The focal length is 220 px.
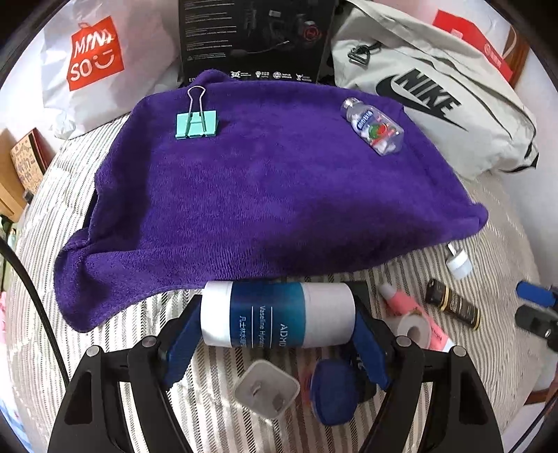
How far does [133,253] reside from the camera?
0.095 metres

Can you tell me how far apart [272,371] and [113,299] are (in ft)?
0.365

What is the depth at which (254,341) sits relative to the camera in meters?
0.093

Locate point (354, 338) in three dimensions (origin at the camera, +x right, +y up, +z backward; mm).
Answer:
(39, -48, -93)

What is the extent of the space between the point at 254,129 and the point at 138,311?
193mm

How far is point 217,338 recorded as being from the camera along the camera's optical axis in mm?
92

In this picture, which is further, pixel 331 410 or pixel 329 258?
pixel 329 258

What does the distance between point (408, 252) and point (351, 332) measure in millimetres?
93

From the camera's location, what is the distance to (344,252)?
117 millimetres

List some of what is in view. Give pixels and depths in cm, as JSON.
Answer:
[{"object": "purple towel", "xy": [272, 181], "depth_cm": 16.6}]

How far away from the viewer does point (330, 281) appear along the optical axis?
138 millimetres

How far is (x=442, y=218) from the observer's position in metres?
0.170

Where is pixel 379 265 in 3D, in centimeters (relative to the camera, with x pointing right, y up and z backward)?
(7.7, -1.7, -14.5)

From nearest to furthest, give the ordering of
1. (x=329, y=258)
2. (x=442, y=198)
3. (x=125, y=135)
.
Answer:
(x=329, y=258), (x=125, y=135), (x=442, y=198)

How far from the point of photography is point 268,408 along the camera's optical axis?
3.10 inches

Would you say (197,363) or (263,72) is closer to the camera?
(197,363)

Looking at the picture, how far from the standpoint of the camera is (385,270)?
0.477 feet
